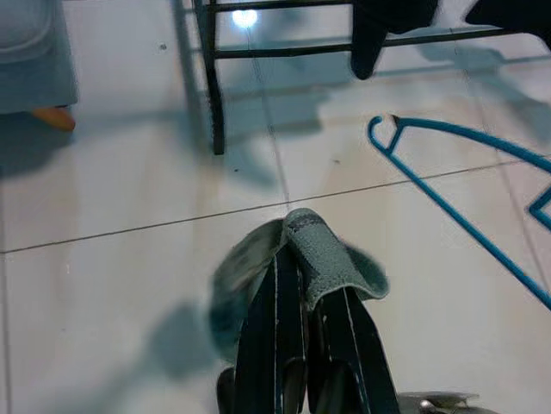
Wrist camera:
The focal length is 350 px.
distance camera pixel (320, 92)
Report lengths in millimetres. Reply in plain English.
From the viewpoint of this photo, pixel (320, 92) is 829 millimeters away.
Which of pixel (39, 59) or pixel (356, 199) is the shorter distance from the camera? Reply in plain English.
Looking at pixel (39, 59) and pixel (356, 199), the camera sits closer to pixel (39, 59).
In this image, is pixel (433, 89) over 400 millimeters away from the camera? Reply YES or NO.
YES
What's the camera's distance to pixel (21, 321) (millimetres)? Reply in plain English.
The z-distance from the camera to pixel (21, 321) is 599 millimeters.
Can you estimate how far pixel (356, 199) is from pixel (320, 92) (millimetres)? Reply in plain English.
distance from pixel (320, 92) to pixel (356, 199) is roughly 275 millimeters
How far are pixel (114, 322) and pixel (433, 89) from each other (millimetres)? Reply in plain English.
From pixel (114, 322) to pixel (433, 89) it is 900 millimeters.
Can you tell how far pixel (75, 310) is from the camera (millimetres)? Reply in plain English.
Pixel (75, 310) has a depth from the camera of 615 millimeters.
